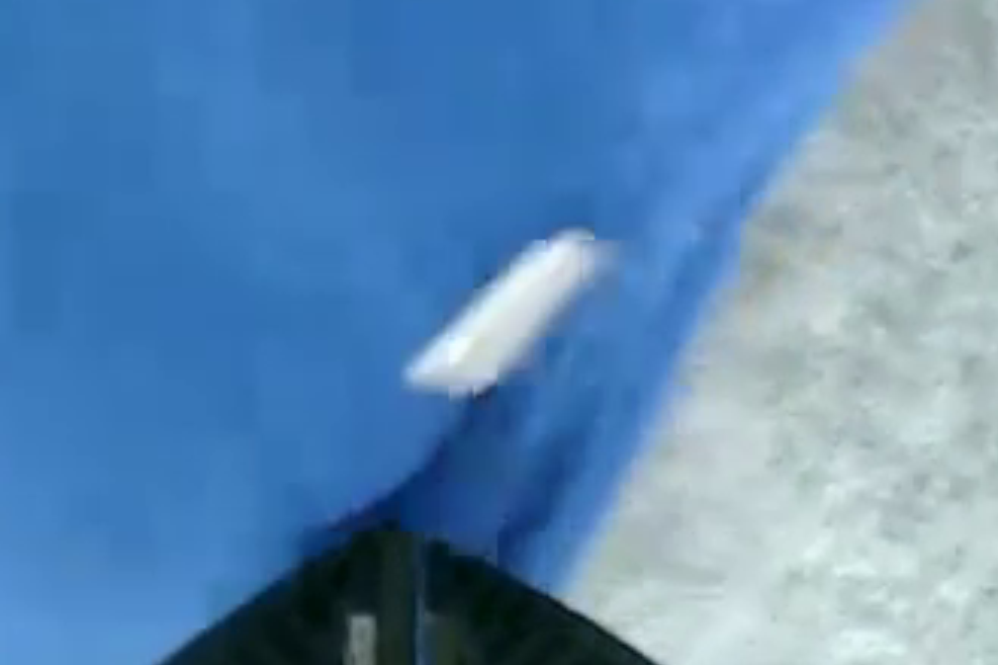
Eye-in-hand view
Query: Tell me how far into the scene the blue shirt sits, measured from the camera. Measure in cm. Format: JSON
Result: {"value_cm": 12.8}
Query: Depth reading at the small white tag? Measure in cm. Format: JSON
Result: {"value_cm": 13.6}
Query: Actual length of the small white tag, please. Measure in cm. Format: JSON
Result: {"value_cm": 2.3}
